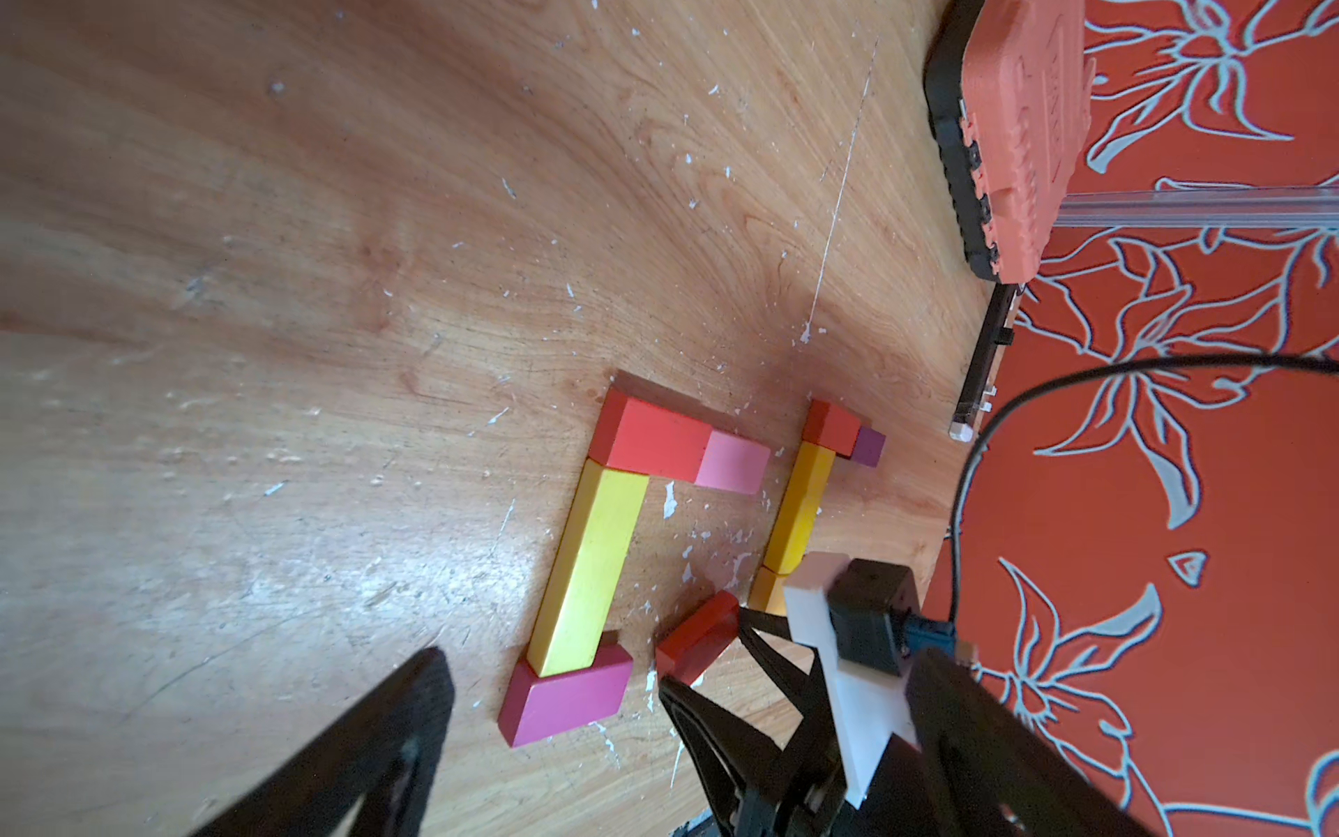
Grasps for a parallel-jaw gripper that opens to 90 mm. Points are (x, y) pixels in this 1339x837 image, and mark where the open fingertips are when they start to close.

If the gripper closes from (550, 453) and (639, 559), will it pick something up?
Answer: Yes

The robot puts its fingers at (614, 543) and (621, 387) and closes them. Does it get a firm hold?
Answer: No

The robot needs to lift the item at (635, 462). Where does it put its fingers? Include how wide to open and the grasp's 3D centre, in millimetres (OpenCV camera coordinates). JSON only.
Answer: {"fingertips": [[523, 553], [640, 541]], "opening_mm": 65, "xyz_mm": [-41, 61, 216]}

